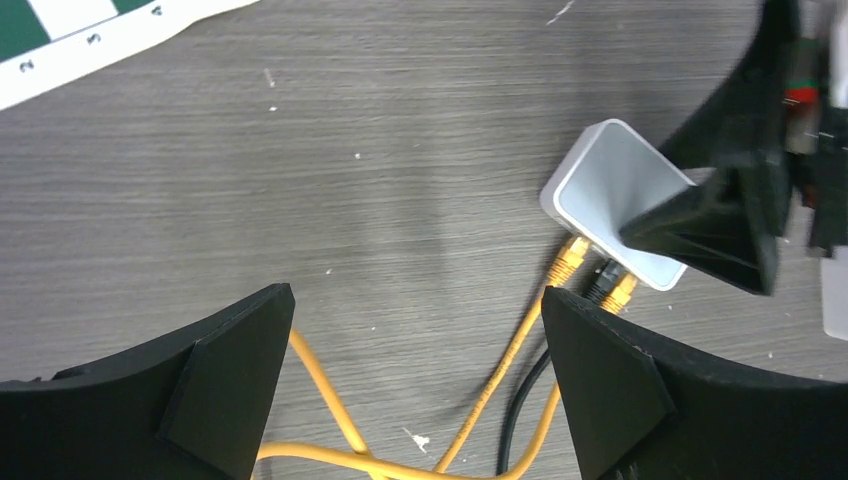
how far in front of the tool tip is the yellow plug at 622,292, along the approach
7.2 centimeters
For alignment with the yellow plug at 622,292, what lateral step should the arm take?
13.3 centimeters to the right
